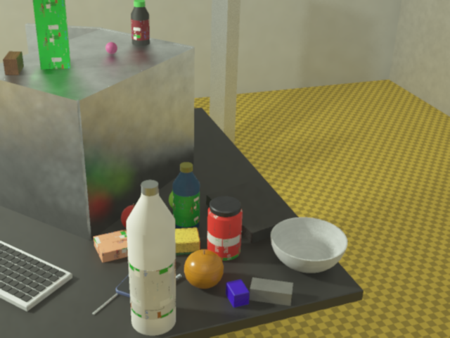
<question>need distance the bowl at (308, 243) to the block at (237, 293)
Give it in meters. No need to be exact.</question>
<answer>That's roughly 0.3 metres.</answer>
<question>Relative to the camera, is the bowl at (308, 243) nearer than pixel (266, 65)? (yes/no)</question>
<answer>yes</answer>
<question>how far is pixel (52, 251) from the bottle at (140, 24) in real life
Give it in meters. No need to be exact.</question>
<answer>Straight line: 0.6 metres.</answer>
<question>how far pixel (24, 162) from pixel (269, 225)
Give it in meters. No need to be exact.</question>
<answer>Around 0.6 metres.</answer>
<question>Can you tell how far the block at (237, 293) is from the camera? Give it in meters. No need to be exact.</question>
<answer>That's 1.3 metres.</answer>
